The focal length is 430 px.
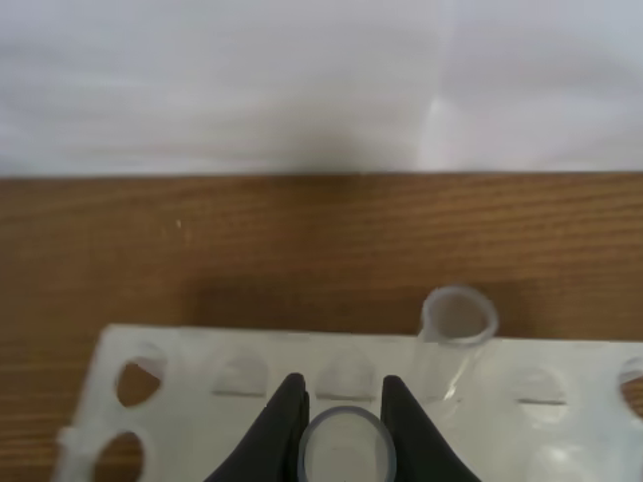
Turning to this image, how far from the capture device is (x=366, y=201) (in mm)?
274

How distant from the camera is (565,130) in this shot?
25.1 cm

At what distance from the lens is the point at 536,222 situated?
26.2 centimetres

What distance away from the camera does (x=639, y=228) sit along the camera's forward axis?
25.6cm

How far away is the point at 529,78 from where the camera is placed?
0.722ft

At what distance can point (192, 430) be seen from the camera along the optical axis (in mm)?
121

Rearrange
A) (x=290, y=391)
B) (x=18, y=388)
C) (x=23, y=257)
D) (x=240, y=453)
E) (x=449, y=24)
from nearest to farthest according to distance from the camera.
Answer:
1. (x=240, y=453)
2. (x=290, y=391)
3. (x=449, y=24)
4. (x=18, y=388)
5. (x=23, y=257)

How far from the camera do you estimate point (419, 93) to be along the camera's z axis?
9.09 inches

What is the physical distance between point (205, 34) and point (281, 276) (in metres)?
0.13

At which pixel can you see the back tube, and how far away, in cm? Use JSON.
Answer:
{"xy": [461, 322], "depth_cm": 23.1}

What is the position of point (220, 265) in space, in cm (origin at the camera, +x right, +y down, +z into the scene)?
(-5.8, 1.5, 25.6)

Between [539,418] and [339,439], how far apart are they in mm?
75

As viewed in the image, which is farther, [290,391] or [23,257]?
[23,257]

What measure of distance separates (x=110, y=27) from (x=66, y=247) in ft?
0.43

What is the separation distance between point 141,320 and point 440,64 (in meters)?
0.21

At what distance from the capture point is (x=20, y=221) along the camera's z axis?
11.05 inches

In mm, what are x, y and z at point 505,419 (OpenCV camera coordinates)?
(52, 51, 119)

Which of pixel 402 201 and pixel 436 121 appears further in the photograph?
pixel 402 201
